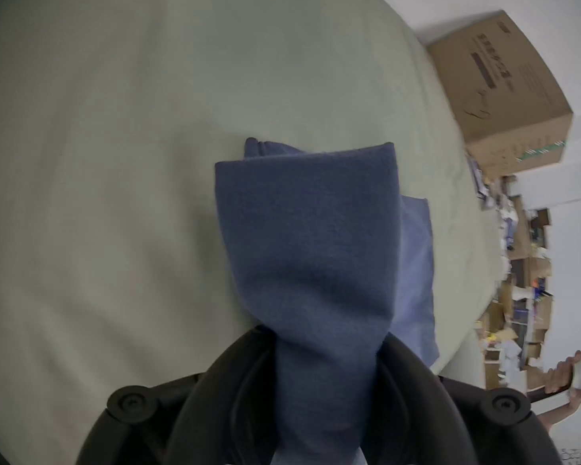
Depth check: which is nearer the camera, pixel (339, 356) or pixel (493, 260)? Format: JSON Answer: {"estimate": "pixel (339, 356)"}
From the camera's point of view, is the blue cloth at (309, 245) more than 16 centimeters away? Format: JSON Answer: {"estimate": false}
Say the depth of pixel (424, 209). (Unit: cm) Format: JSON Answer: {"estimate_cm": 29}
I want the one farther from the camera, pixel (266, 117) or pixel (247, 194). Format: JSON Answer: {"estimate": "pixel (266, 117)"}
